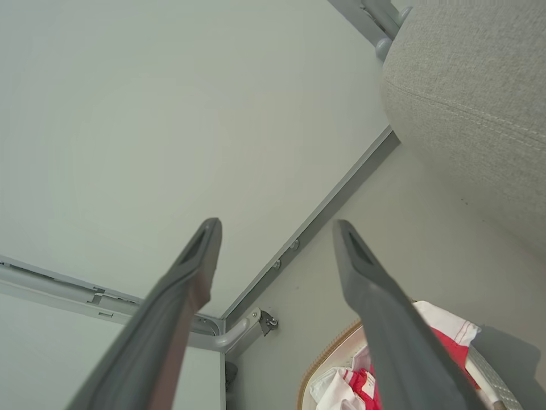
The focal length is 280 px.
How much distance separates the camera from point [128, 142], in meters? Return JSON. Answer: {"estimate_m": 0.660}
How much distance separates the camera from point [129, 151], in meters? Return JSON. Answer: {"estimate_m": 0.672}
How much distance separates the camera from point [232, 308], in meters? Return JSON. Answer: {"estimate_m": 1.027}
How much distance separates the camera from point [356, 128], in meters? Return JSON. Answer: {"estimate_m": 0.728}
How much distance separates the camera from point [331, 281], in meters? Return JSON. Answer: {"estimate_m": 0.768}
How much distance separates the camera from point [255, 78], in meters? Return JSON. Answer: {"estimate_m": 0.636}
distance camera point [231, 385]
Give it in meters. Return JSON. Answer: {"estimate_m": 0.939}
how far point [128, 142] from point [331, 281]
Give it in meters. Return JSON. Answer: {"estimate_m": 0.632}
